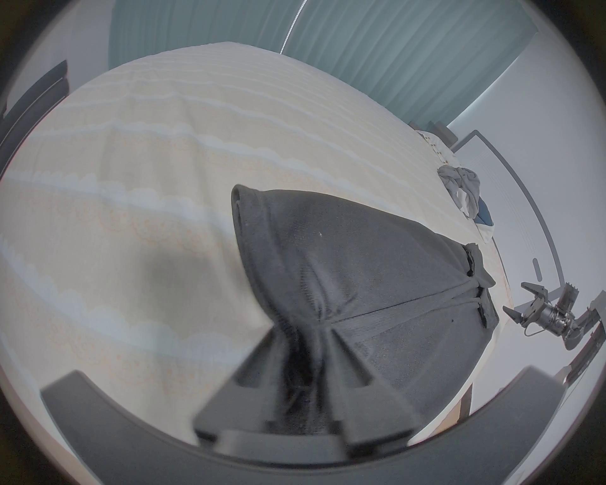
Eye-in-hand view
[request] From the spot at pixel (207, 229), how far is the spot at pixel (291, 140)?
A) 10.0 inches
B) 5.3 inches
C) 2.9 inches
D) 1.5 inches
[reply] B
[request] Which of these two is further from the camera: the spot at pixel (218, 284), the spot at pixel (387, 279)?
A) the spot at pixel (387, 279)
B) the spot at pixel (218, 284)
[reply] A
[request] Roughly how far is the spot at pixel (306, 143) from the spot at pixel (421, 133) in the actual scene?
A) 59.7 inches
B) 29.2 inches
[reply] A
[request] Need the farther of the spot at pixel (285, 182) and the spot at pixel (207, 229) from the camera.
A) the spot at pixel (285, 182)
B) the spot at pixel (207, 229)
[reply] A
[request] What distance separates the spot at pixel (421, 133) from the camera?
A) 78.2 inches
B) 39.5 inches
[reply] B
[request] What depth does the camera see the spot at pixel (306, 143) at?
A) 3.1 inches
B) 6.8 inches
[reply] B
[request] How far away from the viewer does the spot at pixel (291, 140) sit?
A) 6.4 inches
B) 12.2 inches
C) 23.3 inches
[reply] A
